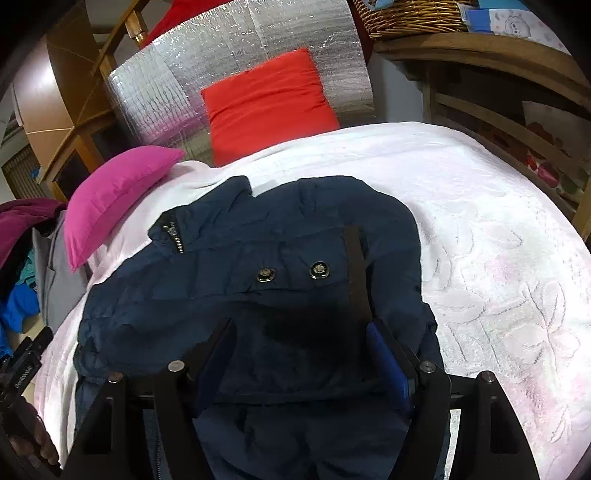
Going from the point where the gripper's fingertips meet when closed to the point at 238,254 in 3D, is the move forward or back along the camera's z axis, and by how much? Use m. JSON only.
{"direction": "forward", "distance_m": 0.065}

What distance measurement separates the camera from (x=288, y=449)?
0.352 ft

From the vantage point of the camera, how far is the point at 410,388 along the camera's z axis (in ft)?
0.204

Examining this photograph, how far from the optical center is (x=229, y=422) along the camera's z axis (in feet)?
0.417

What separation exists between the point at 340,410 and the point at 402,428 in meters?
0.042

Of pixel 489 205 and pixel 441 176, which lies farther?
pixel 441 176

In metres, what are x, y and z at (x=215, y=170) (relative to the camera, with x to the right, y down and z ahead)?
(-0.218, -0.236, 0.536)

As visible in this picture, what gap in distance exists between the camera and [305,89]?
1.795ft

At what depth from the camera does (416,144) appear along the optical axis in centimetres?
35.2

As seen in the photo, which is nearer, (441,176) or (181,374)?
(181,374)

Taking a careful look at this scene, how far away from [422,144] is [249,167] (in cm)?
36.8

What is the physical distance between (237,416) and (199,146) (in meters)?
0.973

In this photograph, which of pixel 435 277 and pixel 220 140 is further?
pixel 220 140

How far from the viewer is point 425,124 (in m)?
0.425

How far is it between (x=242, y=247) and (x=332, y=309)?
0.334 feet

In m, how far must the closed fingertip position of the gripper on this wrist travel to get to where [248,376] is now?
0.051

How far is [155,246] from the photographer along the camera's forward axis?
1.048 ft

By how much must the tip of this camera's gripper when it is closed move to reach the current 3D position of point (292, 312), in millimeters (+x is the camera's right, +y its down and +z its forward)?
(-5, -2, 18)

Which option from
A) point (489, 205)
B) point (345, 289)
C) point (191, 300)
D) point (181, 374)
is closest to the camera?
point (181, 374)

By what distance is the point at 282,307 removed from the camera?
0.496 feet

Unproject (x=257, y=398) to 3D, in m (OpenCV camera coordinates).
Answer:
(-0.027, 0.092, 0.131)

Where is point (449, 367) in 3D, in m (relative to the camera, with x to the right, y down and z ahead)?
(0.113, 0.080, 0.130)

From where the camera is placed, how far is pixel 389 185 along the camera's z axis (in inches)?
11.32

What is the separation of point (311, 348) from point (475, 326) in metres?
0.139

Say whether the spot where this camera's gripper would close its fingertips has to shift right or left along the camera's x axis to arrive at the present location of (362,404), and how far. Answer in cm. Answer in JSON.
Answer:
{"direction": "right", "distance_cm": 3.9}

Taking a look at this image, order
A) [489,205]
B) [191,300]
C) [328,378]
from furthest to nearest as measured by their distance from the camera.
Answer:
[489,205] > [191,300] > [328,378]

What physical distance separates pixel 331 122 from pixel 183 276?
60.4 centimetres
